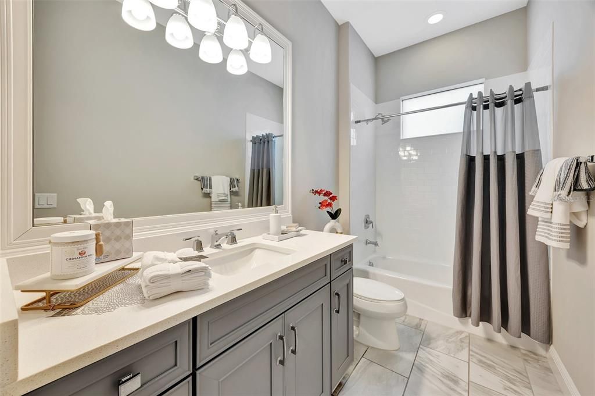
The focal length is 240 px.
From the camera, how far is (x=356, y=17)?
2283 millimetres

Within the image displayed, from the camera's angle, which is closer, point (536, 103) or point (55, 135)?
point (55, 135)

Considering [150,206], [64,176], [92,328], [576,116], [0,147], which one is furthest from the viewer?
[576,116]

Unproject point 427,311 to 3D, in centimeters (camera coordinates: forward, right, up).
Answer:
(215, 117, -102)

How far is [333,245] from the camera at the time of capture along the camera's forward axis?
4.15 feet

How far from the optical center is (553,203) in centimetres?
125

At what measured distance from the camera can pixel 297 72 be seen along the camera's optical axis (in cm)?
186

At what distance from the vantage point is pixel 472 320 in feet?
6.13

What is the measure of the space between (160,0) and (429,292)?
2696 millimetres

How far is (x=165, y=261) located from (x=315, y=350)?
0.83m

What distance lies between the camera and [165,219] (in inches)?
43.1

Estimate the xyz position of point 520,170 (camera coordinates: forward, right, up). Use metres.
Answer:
(1.78, 1.66, 0.21)

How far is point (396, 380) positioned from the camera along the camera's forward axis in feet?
4.94

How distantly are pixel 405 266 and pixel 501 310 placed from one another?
1012 mm

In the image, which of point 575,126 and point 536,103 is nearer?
point 575,126

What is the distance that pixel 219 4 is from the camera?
1310 millimetres

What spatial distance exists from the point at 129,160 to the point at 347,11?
229 centimetres

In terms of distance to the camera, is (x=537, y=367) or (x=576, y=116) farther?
(x=537, y=367)

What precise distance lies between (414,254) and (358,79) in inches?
81.2

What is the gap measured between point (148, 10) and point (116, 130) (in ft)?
1.77

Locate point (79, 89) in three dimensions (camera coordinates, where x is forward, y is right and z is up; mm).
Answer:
(860, -783, 390)

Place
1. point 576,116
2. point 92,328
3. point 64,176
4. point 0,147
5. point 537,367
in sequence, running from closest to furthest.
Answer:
point 92,328 → point 0,147 → point 64,176 → point 576,116 → point 537,367

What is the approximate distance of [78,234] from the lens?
0.62m
